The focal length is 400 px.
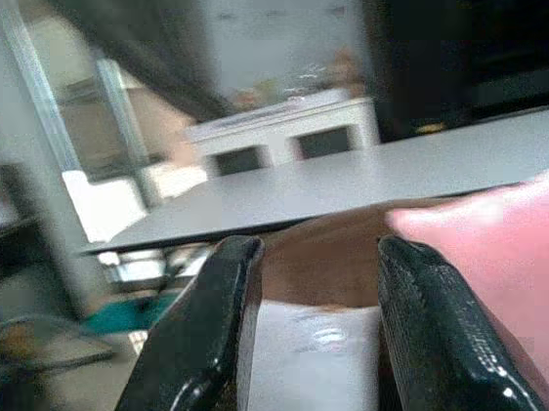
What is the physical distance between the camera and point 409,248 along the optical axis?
0.085 meters

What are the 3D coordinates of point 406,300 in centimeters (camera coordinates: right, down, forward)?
(2.6, 1.9, 7.6)

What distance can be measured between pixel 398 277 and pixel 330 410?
1.606ft

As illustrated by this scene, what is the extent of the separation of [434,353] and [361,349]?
0.560 meters

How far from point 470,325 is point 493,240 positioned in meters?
0.281

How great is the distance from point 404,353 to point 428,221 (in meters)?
0.311

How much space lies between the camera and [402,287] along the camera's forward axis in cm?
7.8

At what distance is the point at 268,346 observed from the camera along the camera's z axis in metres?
0.561

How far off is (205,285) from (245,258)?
0.035 ft

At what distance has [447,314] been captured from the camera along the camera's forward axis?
0.063m

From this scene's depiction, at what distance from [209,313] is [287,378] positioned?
20.00 inches

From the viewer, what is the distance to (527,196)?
0.285 metres

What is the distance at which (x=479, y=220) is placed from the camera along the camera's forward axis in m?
0.320

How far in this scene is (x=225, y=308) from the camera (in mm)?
65

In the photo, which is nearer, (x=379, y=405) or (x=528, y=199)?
(x=528, y=199)

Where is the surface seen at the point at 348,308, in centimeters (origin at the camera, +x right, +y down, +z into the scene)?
(12.2, 16.9, 64.5)

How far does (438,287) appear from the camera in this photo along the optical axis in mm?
68

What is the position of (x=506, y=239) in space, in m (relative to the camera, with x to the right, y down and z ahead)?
(0.177, 0.026, 0.294)

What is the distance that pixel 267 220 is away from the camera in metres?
0.903
